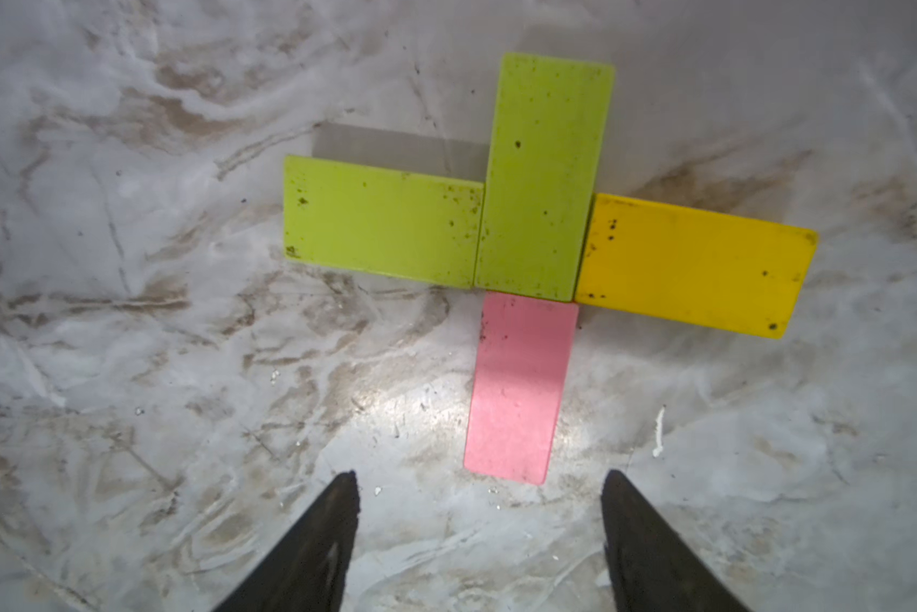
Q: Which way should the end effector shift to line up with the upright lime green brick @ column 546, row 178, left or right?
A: I'd say right.
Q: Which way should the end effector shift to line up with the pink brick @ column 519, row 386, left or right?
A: I'd say right.
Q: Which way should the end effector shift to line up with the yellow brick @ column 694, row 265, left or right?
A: I'd say right.
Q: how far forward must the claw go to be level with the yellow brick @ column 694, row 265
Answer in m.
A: It's 0.031 m.
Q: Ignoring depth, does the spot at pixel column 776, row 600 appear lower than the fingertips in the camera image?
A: Yes.
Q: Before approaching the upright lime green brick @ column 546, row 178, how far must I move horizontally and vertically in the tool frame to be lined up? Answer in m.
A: It's 0.017 m right and 0.067 m up in the gripper's frame.
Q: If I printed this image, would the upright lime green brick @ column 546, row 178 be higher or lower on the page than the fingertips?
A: In the image, the upright lime green brick @ column 546, row 178 appears higher than the fingertips.
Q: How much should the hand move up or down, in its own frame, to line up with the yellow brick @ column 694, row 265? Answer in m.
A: For the arm to point straight at the yellow brick @ column 694, row 265, its up/down shift in the gripper's own frame is 0.047 m up.
